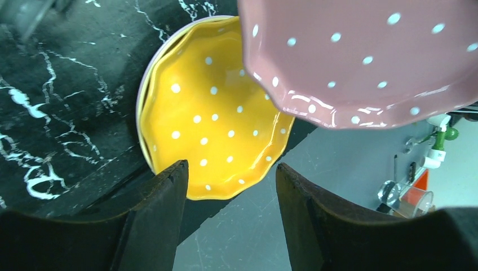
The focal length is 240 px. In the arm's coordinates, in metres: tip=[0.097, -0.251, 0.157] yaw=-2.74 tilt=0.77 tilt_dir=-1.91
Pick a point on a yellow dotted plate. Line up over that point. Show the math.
Yellow dotted plate: pixel (213, 123)
Where the gripper would land: (170, 124)
Gap right in the picture ≈ 0.049 m
Gap up in the picture ≈ -0.008 m
Picture right, in the arm's axes = (cos(yaw), sin(yaw)) = (cos(-2.74), sin(-2.74)) = (-0.920, -0.391)
Picture up, in the arm's axes = (-sin(yaw), cos(yaw)) = (0.391, -0.920)
Move = gap right * picture right + gap up * picture up = 0.049 * (-0.920, -0.391) + (-0.008) * (0.391, -0.920) = (-0.048, -0.012) m
Goal = tip + move = (0.097, -0.251) + (-0.048, -0.012) = (0.049, -0.263) m
Length of the move = sqrt((-0.048)^2 + (-0.012)^2) = 0.049 m
Already lined up (within 0.02 m)? 0.049 >= 0.02, so no
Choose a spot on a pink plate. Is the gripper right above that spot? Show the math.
Pink plate: pixel (359, 64)
Where the gripper would land: (170, 124)
Gap right in the picture ≈ 0.105 m
Gap up in the picture ≈ 0.059 m
Picture right, in the arm's axes = (cos(yaw), sin(yaw)) = (cos(-2.74), sin(-2.74)) = (-0.920, -0.391)
Picture up, in the arm's axes = (-sin(yaw), cos(yaw)) = (0.391, -0.920)
Move = gap right * picture right + gap up * picture up = 0.105 * (-0.920, -0.391) + 0.059 * (0.391, -0.920) = (-0.074, -0.095) m
Goal = tip + move = (0.097, -0.251) + (-0.074, -0.095) = (0.023, -0.346) m
Length of the move = sqrt((-0.074)^2 + (-0.095)^2) = 0.120 m
Lined up (within 0.02 m)? 0.120 >= 0.02, so no
